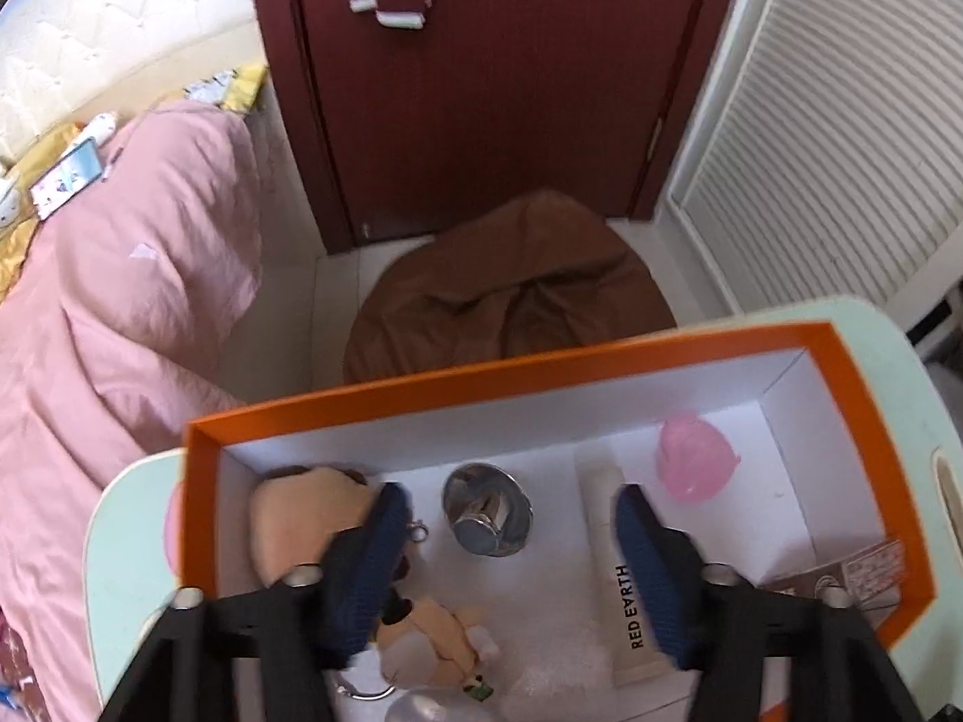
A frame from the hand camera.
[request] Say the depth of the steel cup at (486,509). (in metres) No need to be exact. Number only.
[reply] 0.13
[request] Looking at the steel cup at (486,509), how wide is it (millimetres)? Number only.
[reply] 27
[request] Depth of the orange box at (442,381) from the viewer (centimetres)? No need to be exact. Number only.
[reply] 12
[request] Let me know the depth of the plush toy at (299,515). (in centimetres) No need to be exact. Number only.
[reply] 13
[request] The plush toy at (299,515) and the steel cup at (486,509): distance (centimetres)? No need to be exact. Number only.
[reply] 6
